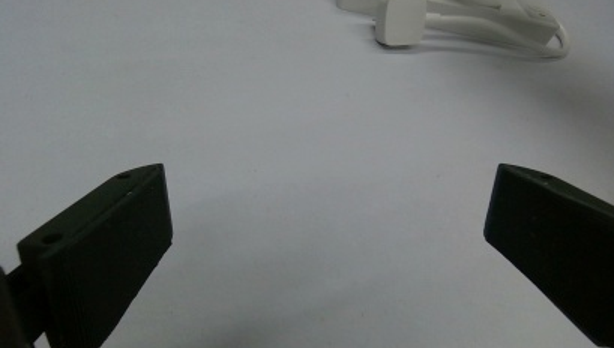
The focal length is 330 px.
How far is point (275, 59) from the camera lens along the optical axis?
0.755ft

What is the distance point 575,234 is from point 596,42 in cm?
42.4

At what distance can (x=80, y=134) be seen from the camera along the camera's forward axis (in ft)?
0.55

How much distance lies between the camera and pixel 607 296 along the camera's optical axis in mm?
66

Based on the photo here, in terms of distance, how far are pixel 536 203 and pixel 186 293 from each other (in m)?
0.13

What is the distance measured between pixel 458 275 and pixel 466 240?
2.2cm

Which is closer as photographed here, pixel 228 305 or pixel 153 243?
pixel 153 243

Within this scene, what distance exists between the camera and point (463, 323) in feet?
0.49

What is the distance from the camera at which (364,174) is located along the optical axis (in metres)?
0.19

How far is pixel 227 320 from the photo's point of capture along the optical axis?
13.1cm

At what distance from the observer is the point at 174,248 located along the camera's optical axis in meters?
0.14

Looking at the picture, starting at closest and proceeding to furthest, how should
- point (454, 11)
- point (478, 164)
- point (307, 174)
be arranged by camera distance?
point (307, 174)
point (478, 164)
point (454, 11)

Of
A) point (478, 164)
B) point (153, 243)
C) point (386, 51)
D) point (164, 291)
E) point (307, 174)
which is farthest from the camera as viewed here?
point (386, 51)

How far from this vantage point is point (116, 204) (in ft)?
0.22

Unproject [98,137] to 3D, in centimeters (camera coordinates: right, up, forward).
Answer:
(-11.0, 1.9, 17.0)

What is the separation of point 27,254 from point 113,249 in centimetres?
1.4

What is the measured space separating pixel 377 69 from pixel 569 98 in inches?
6.94

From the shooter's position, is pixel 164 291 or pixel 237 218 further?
pixel 237 218

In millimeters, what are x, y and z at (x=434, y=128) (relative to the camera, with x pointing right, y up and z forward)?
(86, 31, 219)

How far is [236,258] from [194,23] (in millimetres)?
182

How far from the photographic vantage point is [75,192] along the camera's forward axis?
0.494ft

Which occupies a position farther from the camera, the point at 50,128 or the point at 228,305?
the point at 50,128

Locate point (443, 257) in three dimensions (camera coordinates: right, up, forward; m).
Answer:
(0.070, -0.043, 0.167)
